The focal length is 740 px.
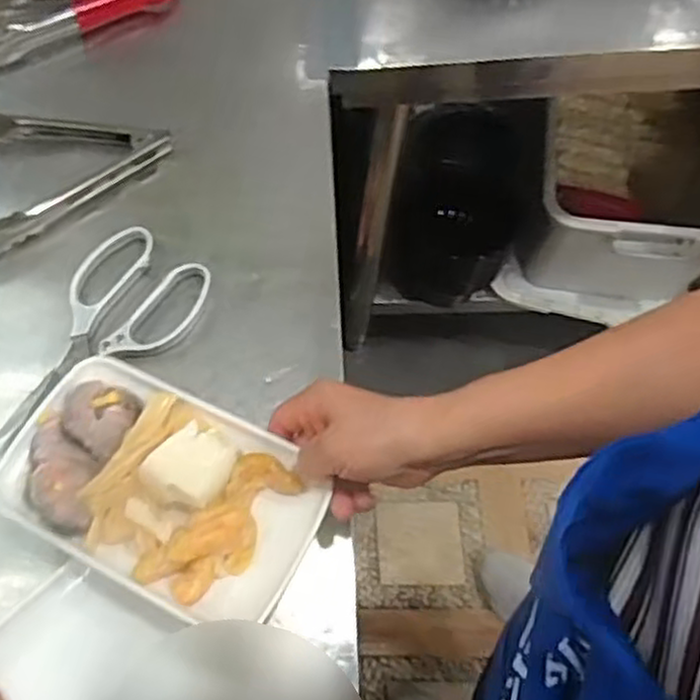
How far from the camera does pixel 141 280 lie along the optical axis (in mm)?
607

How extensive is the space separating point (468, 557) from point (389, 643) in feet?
0.661

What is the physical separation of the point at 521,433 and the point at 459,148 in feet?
3.087

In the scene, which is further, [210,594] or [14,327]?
[14,327]

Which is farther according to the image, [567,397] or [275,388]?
[275,388]

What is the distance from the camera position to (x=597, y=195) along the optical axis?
1253 mm

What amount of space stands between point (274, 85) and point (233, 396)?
38.4 centimetres

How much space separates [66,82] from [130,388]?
1.281 feet

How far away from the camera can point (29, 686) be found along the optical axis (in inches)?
18.16

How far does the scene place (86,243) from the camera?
60.3 centimetres

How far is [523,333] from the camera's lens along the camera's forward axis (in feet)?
4.868

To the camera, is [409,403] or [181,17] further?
[181,17]

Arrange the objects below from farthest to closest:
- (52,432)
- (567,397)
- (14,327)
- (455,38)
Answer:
(455,38)
(14,327)
(52,432)
(567,397)

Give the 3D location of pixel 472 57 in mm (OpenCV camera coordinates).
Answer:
(109, -271, 728)

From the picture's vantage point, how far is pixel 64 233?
0.612 metres

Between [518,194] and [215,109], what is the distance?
635 millimetres

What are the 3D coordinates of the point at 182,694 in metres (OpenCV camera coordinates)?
(-0.116, 0.238, 0.484)

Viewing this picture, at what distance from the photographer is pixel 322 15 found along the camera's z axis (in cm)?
77.5

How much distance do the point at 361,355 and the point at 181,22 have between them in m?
0.768

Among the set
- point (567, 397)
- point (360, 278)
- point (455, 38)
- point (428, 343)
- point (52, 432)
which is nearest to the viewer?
point (567, 397)

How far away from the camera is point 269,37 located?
770 mm

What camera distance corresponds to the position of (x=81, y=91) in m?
0.741

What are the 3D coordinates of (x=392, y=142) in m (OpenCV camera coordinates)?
(0.056, -0.304, 1.128)
